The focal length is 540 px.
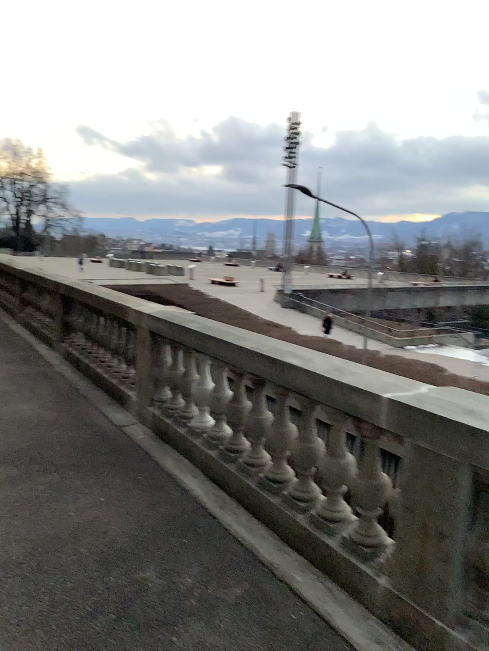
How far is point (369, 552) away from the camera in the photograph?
2.69 m

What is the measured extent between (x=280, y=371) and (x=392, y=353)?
2.11 ft

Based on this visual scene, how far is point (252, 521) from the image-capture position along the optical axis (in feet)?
10.9

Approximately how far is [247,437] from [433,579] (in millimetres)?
1671

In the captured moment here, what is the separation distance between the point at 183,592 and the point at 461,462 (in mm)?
1463

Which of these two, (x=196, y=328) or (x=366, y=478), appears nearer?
(x=366, y=478)

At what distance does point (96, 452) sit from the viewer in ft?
13.9

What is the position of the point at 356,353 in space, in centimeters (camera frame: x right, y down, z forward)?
(64, 20, 306)

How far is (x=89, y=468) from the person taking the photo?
3943 millimetres

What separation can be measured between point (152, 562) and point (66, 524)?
65 centimetres

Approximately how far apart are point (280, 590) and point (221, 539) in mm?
524

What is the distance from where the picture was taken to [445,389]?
246cm

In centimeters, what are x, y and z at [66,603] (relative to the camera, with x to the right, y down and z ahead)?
(-81, 131, 249)

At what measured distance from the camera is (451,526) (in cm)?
215

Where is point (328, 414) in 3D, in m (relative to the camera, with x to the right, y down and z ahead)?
(0.46, 0.52, 2.91)

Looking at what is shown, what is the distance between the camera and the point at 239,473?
3668 mm

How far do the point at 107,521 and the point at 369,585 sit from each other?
155cm

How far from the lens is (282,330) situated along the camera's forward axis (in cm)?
355

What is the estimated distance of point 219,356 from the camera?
3910 millimetres
